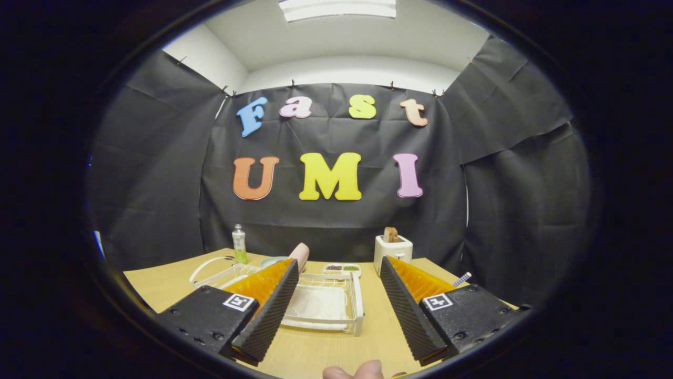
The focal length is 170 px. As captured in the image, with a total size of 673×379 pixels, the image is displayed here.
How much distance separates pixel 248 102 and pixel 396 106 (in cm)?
111.3

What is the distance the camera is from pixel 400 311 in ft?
0.246

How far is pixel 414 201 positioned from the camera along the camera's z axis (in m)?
0.922

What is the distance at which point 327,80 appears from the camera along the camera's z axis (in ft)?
3.521

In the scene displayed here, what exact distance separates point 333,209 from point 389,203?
315 millimetres

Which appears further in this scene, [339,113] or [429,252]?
[339,113]

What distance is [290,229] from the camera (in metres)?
0.871

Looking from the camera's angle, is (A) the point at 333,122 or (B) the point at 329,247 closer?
(B) the point at 329,247

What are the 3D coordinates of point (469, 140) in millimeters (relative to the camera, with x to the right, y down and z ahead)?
(831, -394, 806)

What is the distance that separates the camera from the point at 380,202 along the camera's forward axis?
91.7cm

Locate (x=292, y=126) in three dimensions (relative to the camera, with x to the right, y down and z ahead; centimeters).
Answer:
(-31.6, -49.8, 97.5)

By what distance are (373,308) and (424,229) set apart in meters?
0.709

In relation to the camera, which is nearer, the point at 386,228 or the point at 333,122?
the point at 386,228

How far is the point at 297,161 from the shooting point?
94.5 centimetres

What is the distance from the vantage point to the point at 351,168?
0.953 m

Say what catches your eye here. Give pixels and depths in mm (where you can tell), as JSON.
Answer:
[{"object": "small tray", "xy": [342, 269], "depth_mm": 639}, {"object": "plate", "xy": [274, 260]}, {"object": "pink roll", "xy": [300, 253]}, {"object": "basket", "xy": [319, 303], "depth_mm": 348}, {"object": "wooden table", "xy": [326, 352]}, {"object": "white toaster", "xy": [393, 251], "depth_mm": 540}]

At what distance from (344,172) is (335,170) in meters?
0.055

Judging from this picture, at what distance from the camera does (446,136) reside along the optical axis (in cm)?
95.0
